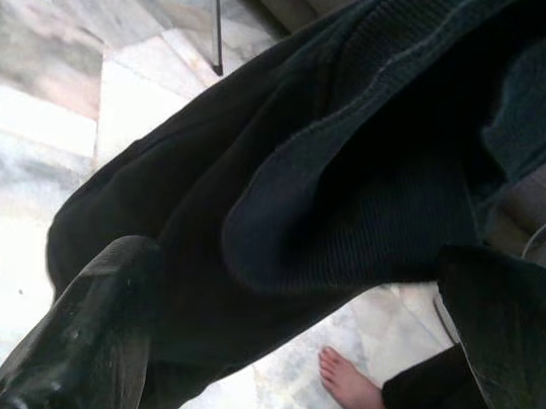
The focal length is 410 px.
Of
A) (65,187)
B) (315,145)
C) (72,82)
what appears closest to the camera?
(315,145)

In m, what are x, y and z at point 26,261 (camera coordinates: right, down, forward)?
(-0.413, 0.096, 0.682)

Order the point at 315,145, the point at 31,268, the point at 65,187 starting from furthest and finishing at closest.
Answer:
the point at 65,187, the point at 31,268, the point at 315,145

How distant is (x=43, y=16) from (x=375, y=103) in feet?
3.782

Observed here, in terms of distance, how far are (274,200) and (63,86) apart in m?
0.980

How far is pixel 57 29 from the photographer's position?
3.221ft

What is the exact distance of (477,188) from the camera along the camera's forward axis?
95mm

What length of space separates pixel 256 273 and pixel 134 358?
0.100ft

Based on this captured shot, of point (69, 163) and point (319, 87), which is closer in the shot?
point (319, 87)

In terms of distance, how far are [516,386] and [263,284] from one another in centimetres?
5.1

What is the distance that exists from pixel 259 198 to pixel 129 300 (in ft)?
0.104

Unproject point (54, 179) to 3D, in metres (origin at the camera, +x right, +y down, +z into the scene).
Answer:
(-0.420, -0.047, 0.785)

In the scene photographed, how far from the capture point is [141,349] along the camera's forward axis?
0.080 m

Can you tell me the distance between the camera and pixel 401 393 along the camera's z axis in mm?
809

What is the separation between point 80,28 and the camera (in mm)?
1029

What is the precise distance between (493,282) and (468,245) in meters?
0.013

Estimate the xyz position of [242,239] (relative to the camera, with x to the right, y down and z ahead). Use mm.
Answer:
(-7, 8, 89)

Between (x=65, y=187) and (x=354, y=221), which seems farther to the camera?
(x=65, y=187)

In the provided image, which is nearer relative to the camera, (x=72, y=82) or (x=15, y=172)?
(x=15, y=172)

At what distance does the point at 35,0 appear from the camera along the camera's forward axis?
3.258ft

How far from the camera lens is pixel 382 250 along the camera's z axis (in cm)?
9.1

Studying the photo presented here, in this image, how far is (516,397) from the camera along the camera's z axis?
7.3 centimetres

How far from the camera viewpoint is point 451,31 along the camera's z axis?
0.213 ft
